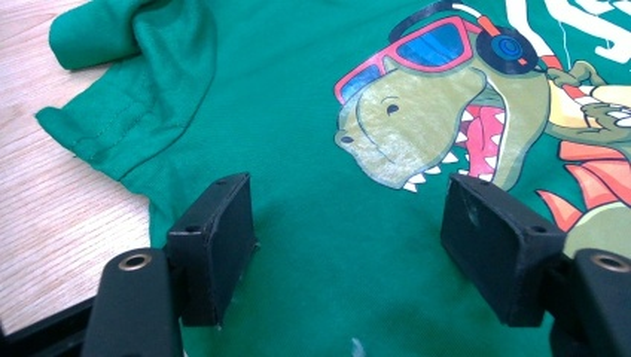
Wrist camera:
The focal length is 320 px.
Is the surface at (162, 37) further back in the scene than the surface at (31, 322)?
yes
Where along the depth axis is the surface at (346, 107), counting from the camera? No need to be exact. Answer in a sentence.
By my estimate, the surface at (346, 107) is 128 mm from the camera.
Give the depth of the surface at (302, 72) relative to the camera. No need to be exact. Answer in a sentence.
By my estimate, the surface at (302, 72) is 137 mm from the camera.
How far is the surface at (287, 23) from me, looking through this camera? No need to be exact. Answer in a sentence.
The surface at (287, 23) is at a depth of 153 mm.
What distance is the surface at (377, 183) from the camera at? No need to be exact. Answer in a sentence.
In this image, the depth of the surface at (377, 183) is roughly 112 mm.
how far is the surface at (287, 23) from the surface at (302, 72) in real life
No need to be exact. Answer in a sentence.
The distance from the surface at (302, 72) to the surface at (287, 23) is 33 mm.
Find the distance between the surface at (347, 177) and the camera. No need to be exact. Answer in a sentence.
The distance between the lens and the surface at (347, 177) is 113 mm.
